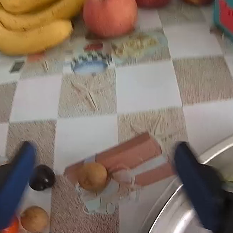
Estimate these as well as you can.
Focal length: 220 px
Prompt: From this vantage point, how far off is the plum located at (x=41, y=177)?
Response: roughly 18.4 cm

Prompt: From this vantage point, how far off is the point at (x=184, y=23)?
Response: roughly 26.3 cm

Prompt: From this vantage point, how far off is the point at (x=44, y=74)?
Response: roughly 26.3 cm

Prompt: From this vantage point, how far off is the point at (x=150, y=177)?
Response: roughly 18.6 cm

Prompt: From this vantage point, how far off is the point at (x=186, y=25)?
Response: roughly 26.0 cm

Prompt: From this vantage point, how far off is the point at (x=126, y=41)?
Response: roughly 26.5 cm

